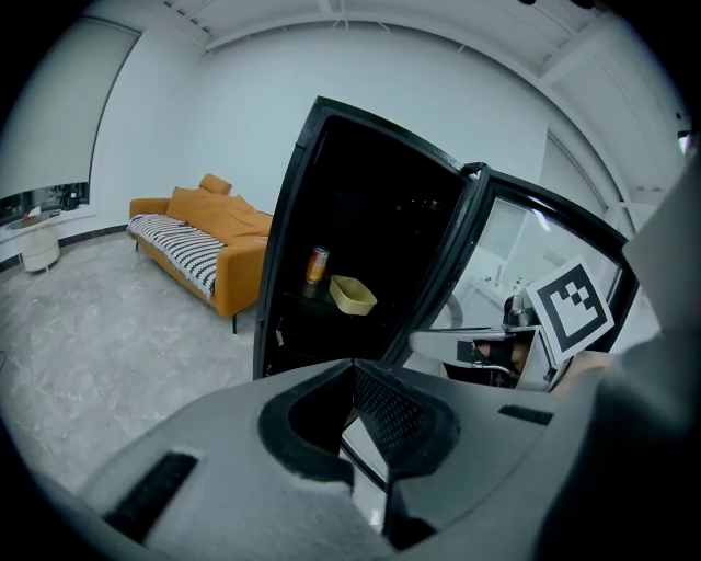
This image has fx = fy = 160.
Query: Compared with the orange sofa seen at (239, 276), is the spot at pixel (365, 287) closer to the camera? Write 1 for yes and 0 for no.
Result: 1
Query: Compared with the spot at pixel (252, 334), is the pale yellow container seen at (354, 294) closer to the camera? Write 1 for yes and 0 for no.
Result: 1
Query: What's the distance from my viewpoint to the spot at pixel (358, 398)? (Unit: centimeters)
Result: 9.6 centimeters.
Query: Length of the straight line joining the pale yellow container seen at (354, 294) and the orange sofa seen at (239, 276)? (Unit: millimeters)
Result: 622 millimeters.
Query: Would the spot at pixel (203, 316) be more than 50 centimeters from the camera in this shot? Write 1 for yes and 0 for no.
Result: 1
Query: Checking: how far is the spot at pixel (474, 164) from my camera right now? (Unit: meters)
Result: 0.253 meters.
